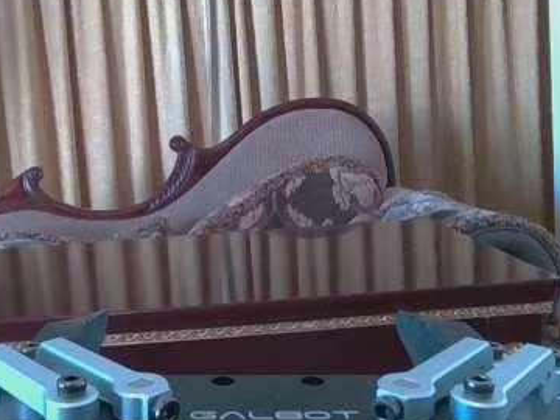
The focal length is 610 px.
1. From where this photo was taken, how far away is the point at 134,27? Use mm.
2700 mm
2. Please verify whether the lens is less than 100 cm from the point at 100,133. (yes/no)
No
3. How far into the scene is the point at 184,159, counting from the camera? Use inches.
90.9 in
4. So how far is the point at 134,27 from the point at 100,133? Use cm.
51.0 cm
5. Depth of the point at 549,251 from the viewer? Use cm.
156.0 cm
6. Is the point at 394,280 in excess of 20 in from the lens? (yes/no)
Yes
